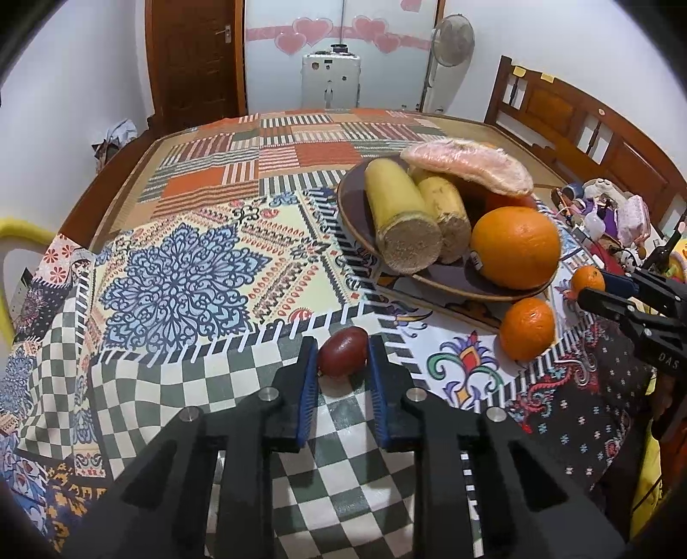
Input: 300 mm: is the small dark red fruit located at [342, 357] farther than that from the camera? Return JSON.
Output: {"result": false}
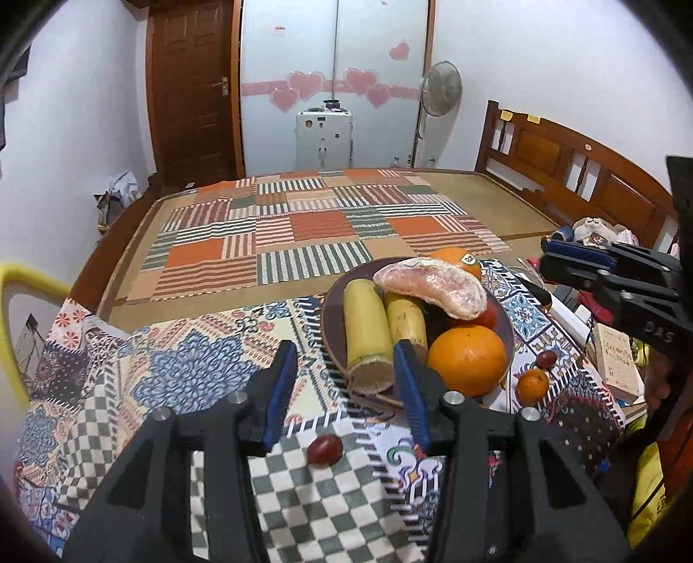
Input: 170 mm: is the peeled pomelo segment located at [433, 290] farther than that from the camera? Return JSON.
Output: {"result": true}
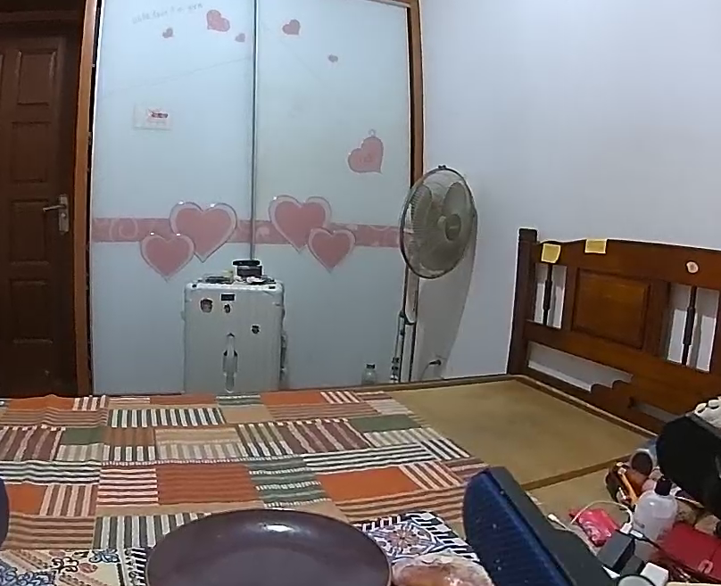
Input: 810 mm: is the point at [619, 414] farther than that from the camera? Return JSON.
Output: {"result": true}
